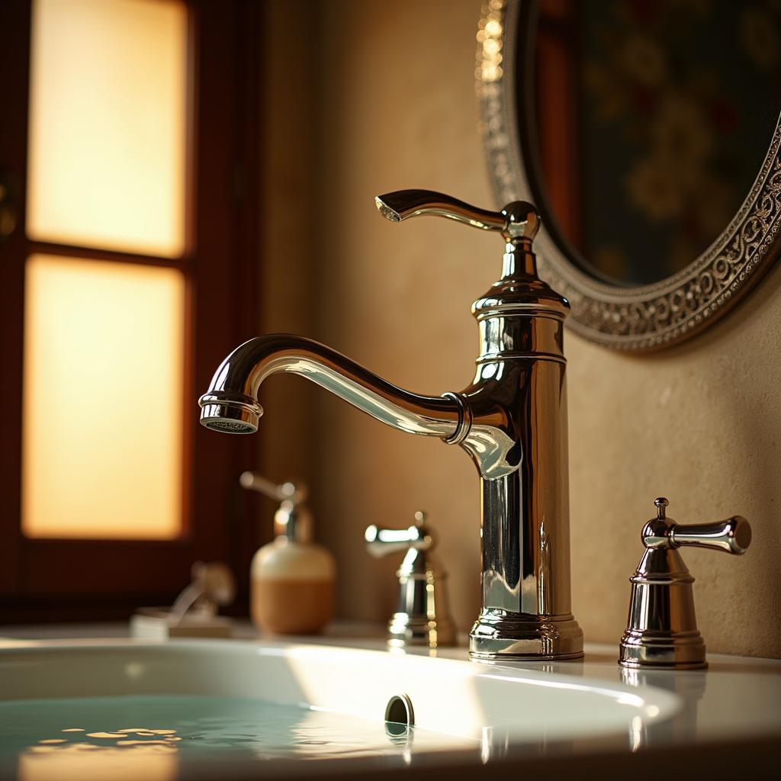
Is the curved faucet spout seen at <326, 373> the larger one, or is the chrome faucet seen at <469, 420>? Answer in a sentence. The larger object between the curved faucet spout seen at <326, 373> and the chrome faucet seen at <469, 420> turns out to be the chrome faucet.
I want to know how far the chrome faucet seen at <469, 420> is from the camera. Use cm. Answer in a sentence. The camera is separated from the chrome faucet seen at <469, 420> by 112.0 centimeters.
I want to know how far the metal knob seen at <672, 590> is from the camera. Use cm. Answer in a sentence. The metal knob seen at <672, 590> sits 108.1 centimeters from the camera.
